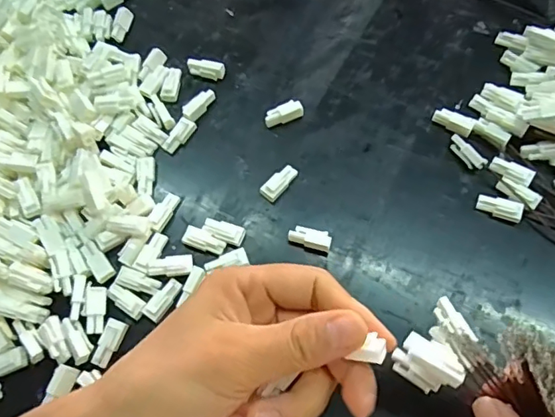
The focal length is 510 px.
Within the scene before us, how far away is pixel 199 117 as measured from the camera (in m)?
0.34

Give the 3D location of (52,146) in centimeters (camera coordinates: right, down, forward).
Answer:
(-14.2, -3.9, 32.0)

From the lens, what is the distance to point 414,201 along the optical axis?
0.31 metres

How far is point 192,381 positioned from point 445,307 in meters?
0.12

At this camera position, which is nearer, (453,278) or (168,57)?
(453,278)

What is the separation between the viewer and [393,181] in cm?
31.6

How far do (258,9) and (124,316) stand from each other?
0.777 ft

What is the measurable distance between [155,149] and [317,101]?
11.2cm

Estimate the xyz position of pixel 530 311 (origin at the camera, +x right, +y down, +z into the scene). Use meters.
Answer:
(0.139, 0.056, 0.282)

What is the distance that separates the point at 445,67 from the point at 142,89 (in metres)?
0.21

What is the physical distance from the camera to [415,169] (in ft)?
1.04

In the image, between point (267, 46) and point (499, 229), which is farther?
point (267, 46)

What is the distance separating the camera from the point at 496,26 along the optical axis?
1.170 feet

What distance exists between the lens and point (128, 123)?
1.090 ft

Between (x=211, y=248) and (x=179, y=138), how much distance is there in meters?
0.08

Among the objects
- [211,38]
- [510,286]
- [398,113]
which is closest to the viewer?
[510,286]

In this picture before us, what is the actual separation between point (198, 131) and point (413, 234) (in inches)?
6.04

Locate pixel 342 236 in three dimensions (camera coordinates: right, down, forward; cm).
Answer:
(3.9, 1.7, 30.3)

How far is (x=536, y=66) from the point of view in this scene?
327mm

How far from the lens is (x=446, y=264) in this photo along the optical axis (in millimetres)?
294

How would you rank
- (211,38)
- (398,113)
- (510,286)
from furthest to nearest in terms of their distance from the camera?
(211,38)
(398,113)
(510,286)

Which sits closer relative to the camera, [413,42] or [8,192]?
[8,192]

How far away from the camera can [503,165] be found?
30.9 centimetres
